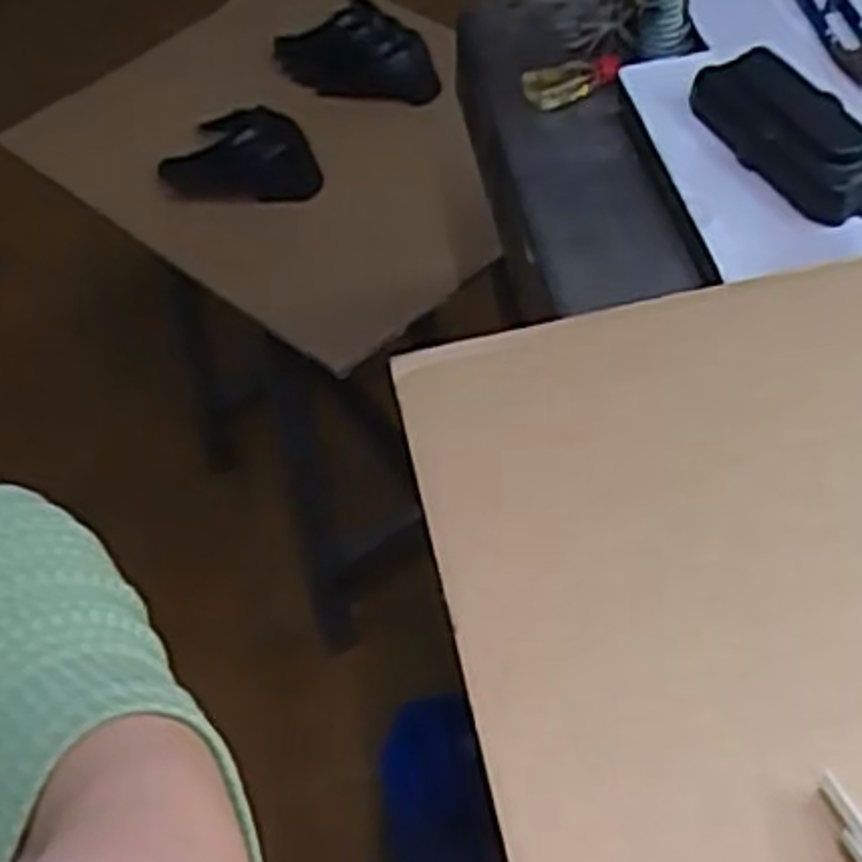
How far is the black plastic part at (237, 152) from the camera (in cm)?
100.8
